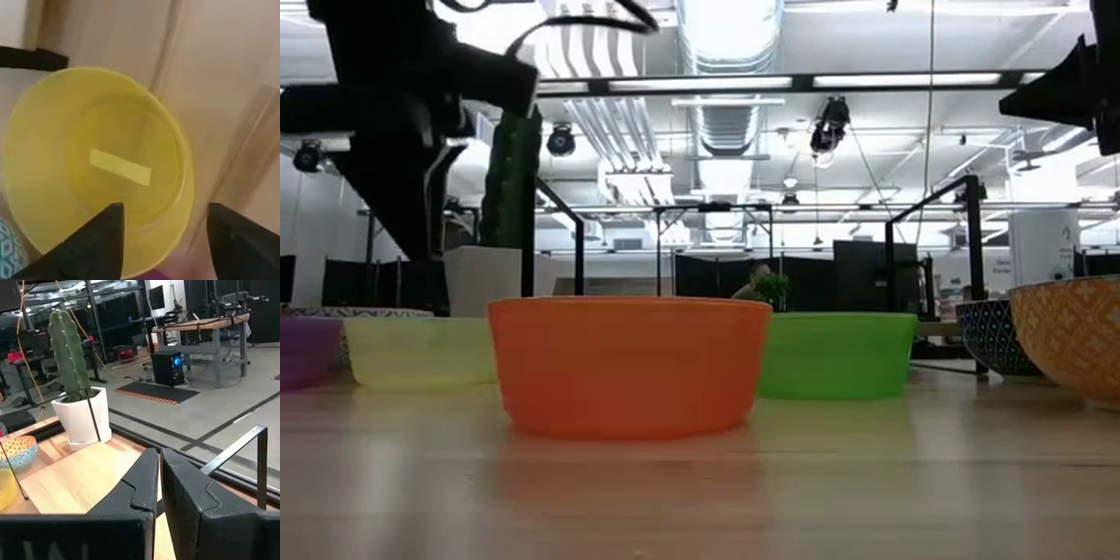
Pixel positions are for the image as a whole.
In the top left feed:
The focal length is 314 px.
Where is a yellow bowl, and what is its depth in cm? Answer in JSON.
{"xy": [98, 168], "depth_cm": 22.2}
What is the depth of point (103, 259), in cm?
7.3
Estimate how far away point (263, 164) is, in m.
0.185
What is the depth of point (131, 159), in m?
0.212
